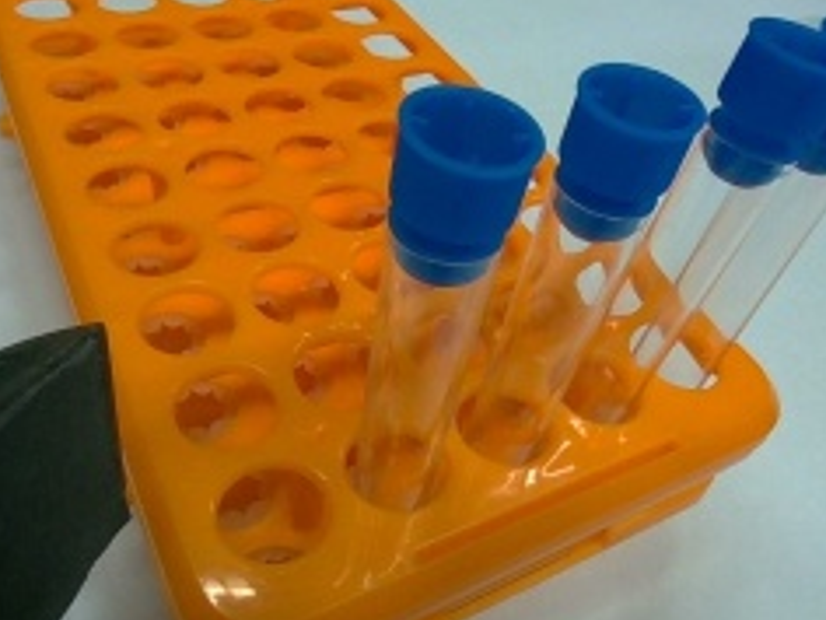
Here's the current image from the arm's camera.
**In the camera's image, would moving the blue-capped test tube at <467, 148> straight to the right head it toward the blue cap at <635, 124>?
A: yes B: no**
A

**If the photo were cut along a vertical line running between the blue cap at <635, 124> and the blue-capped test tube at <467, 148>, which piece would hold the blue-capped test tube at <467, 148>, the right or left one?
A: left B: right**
A

